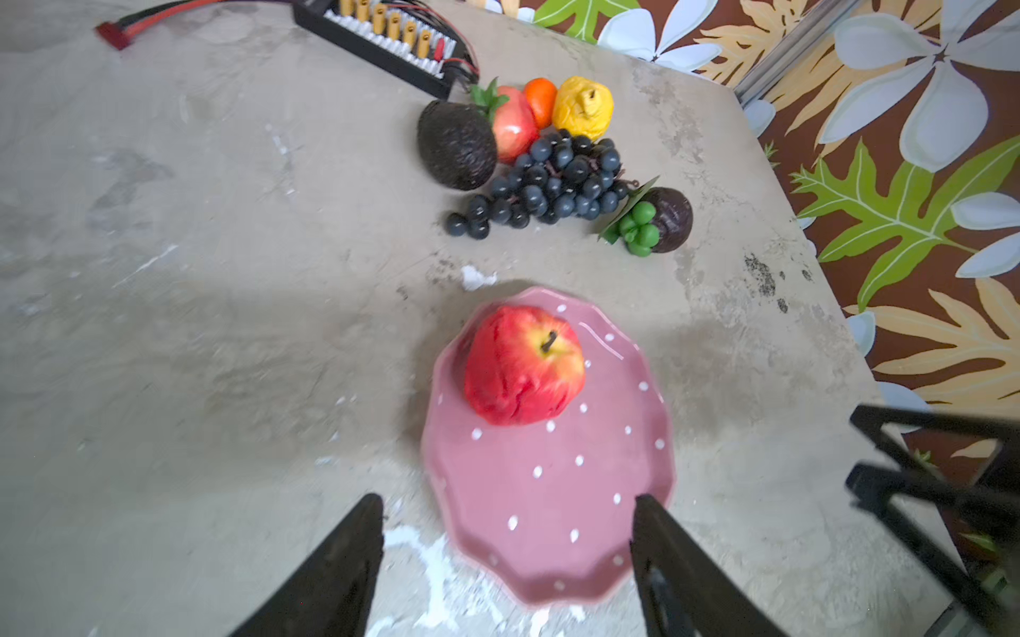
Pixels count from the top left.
Input: Depth estimate for the pink polka-dot fruit bowl, please. Use centimetres. Leave out the unit.
Output: 24.2
Input: Could you check which is nearer to the camera, the red apple located at (526, 356) or the dark brown fruit located at (674, 215)?
Output: red apple
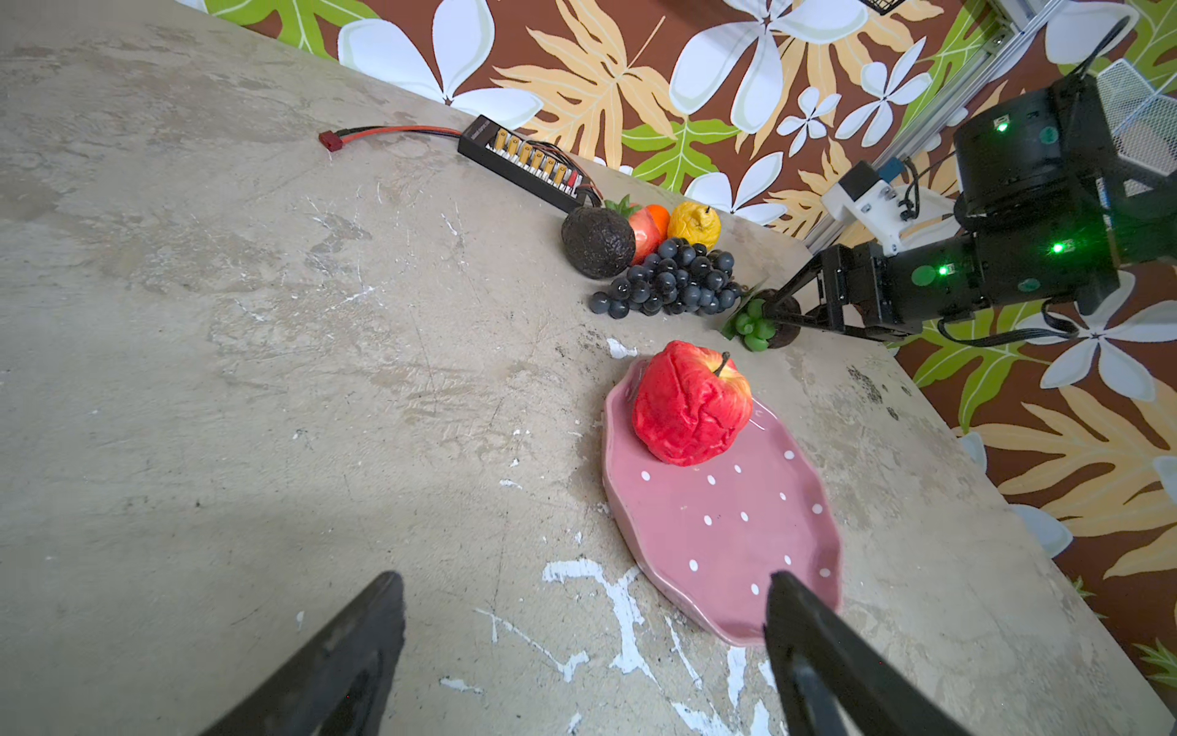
Input: Depth estimate for the pink polka-dot fruit bowl, please. Use centimetres. Leave out the unit.
Output: 27.6
Input: Could you check which is nearer to the camera, the dark fruit located at (594, 231) or the red apple located at (693, 407)?
Output: red apple
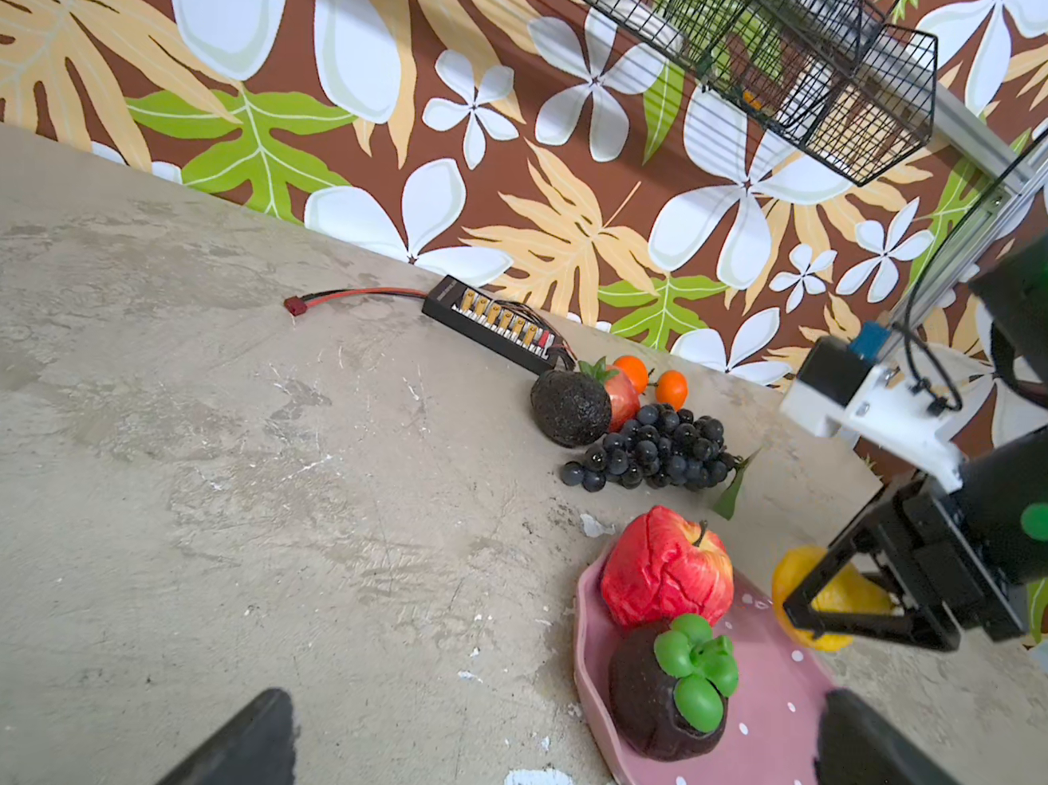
Input: Depth estimate for the red apple located at (668, 575), please. Use centimetres. Leave out the unit.
Output: 29.4
